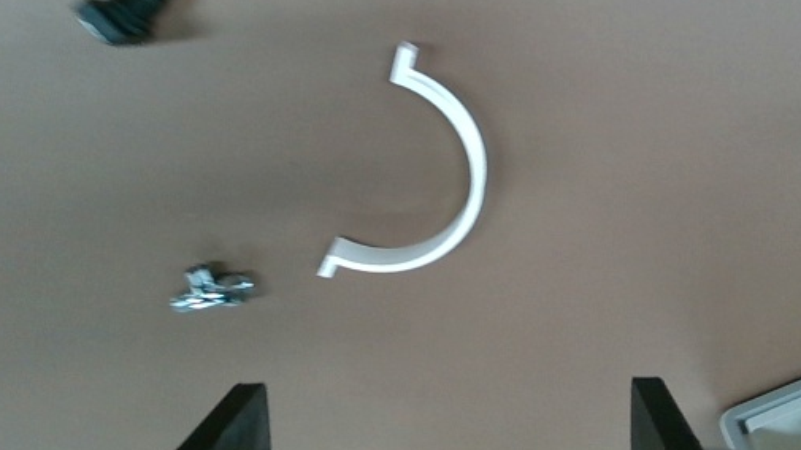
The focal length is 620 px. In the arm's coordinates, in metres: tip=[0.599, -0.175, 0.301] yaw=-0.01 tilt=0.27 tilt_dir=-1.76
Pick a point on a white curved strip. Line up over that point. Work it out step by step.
White curved strip: at (348, 254)
Going straight down, the gripper lands at: (497, 102)
Gap right in the picture ~ -0.119 m
Gap up in the picture ~ -0.118 m
Picture right, in the arm's axes = (cos(yaw), sin(yaw)) = (cos(-0.01), sin(-0.01)) = (1.000, -0.010)
Picture up, in the arm's axes = (-sin(yaw), cos(yaw)) = (0.010, 1.000)
Move = gap right * picture right + gap up * picture up = -0.119 * (1.000, -0.010) + (-0.118) * (0.010, 1.000) = (-0.120, -0.117) m
Goal = tip + move = (0.599, -0.175) + (-0.120, -0.117) = (0.479, -0.292) m
Distance to move = sqrt((-0.120)**2 + (-0.117)**2) = 0.168 m
Lined up before moving (within 0.02 m)? 0.168 >= 0.02, so no
